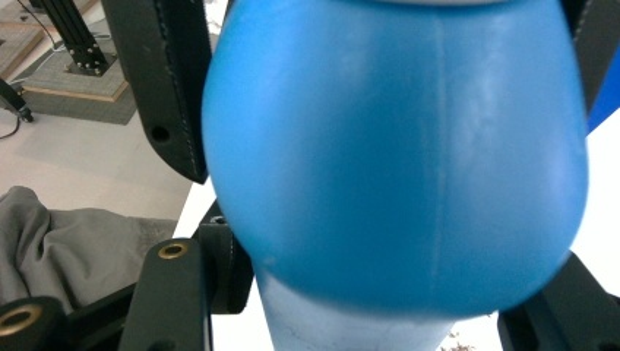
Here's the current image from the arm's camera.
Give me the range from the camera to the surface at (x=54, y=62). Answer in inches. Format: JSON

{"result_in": 58.7}

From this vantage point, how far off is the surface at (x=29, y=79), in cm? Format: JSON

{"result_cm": 141.1}

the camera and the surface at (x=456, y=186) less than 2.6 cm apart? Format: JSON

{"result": false}

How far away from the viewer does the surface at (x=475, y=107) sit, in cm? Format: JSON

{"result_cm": 4.7}

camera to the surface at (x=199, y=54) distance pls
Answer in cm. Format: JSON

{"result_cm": 6.8}

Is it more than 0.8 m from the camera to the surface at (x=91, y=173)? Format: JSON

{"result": true}

